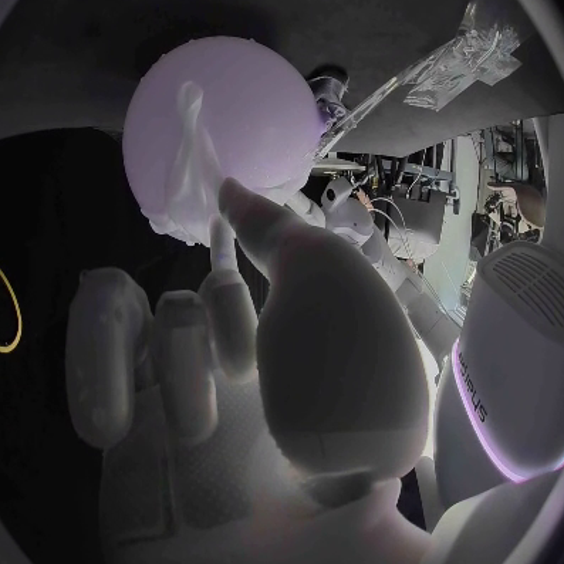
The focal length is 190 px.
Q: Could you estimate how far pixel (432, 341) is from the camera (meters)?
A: 0.454 m
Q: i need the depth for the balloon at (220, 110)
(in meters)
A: 0.095 m
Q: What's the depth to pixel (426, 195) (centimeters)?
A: 116.6 cm
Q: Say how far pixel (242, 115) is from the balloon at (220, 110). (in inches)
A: 0.5 in
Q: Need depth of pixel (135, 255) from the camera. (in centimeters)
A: 56.2 cm
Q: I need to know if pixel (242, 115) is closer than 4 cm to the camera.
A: no
